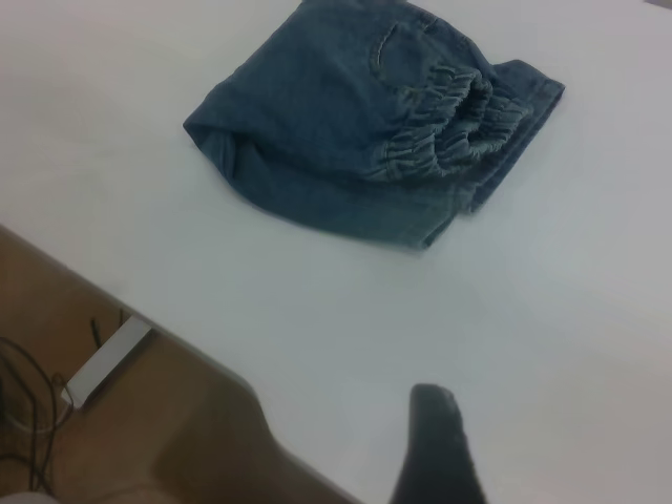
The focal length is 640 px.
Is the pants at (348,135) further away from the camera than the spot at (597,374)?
Yep.
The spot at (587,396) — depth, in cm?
45.9 cm.
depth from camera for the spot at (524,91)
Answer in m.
0.618 m.
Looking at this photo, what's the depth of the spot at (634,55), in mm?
657 mm.
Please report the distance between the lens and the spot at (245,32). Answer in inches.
27.4 in.
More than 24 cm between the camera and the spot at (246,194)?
Yep.
